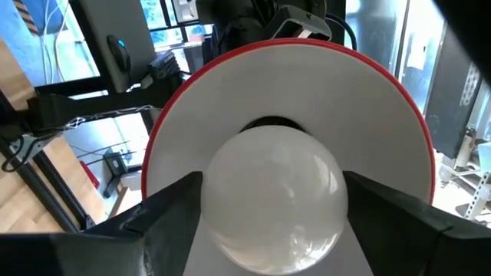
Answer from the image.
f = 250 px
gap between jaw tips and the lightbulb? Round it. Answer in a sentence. The lightbulb sits 2 centimetres from the gripper's fingertips.
